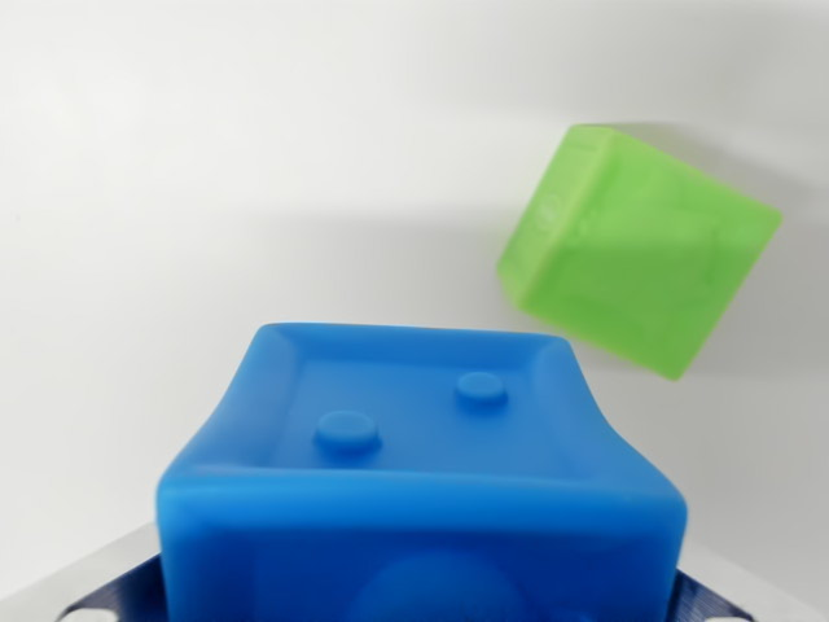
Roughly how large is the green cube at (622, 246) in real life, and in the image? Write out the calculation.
Real size ~ 6.9 cm
Edge pixels: (532, 200), (728, 300)
Apparent size = sqrt((728 - 532)**2 + (300 - 200)**2) = 220 px
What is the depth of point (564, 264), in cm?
18.3
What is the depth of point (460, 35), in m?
0.215
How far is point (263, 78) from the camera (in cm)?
21.9
